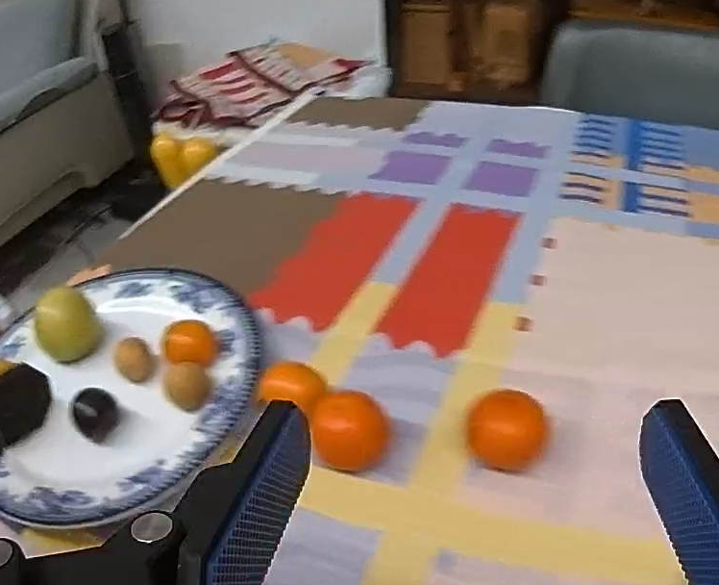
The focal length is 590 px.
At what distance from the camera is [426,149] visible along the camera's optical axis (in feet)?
1.92

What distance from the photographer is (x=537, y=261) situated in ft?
1.35

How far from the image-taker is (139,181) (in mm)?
2109

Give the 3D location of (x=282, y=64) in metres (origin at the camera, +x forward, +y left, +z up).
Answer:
(1.570, 0.234, 0.626)

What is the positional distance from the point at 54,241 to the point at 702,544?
2.27 metres

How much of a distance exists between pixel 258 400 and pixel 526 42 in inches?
47.84

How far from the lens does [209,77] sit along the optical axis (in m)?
1.53

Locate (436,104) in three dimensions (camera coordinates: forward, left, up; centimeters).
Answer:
(69.4, -9.0, 22.9)

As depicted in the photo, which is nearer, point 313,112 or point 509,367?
point 509,367

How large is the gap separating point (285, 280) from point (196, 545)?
351mm

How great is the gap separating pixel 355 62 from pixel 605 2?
2.367ft

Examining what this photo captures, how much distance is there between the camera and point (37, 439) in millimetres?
313

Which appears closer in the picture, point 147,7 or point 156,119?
point 156,119

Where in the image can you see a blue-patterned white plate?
(198, 452)

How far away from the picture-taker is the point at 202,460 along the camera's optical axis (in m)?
0.28

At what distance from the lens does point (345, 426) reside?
273mm

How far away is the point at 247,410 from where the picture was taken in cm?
31.9

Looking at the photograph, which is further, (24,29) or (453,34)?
(24,29)
